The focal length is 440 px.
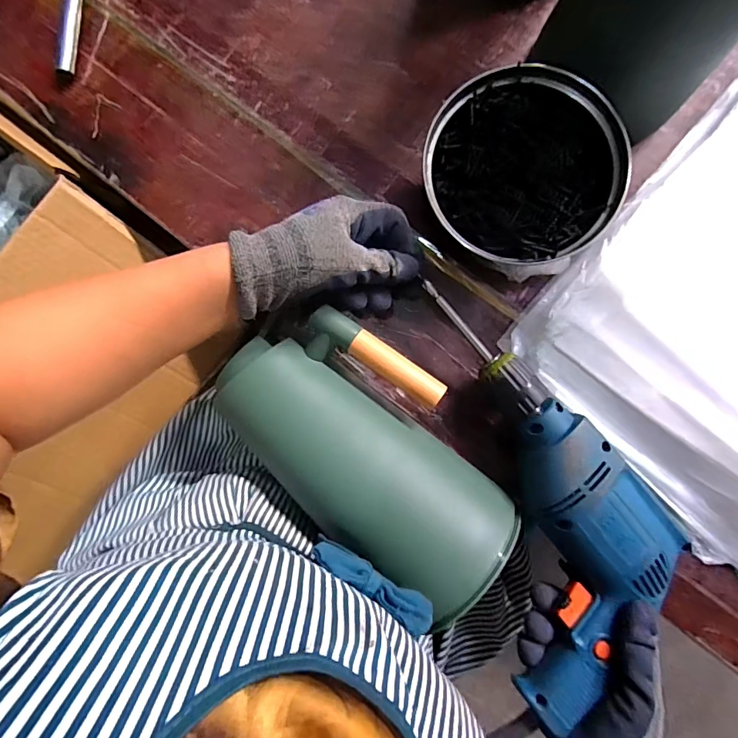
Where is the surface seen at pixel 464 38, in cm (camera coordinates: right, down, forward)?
(8.8, -30.3, 40.9)

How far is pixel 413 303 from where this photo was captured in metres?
0.400

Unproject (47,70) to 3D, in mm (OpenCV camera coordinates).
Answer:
(-299, -278, 414)

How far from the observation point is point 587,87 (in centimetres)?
33.8

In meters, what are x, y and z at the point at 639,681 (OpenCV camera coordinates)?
(0.185, 0.213, 0.304)

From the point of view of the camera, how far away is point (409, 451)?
34.3 centimetres

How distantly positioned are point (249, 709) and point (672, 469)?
367 mm

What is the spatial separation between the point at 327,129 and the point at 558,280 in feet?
0.813

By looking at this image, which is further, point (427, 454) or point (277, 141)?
point (277, 141)

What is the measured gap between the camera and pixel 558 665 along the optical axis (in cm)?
32.6

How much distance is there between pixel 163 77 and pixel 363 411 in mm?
361

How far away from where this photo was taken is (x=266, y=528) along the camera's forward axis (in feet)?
1.183

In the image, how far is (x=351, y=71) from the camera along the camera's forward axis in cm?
40.6

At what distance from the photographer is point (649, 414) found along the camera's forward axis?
0.369 meters

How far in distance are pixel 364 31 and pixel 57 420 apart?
413 mm

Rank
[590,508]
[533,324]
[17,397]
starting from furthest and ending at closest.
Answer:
[533,324] > [590,508] > [17,397]

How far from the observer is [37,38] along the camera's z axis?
42.0 cm

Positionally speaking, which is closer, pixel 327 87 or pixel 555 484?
pixel 555 484

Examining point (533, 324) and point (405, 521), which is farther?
point (533, 324)

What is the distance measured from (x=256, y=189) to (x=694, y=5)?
13.81 inches

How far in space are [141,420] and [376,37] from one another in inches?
17.34

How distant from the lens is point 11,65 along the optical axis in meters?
0.414

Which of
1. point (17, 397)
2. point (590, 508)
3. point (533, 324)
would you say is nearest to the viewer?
point (17, 397)
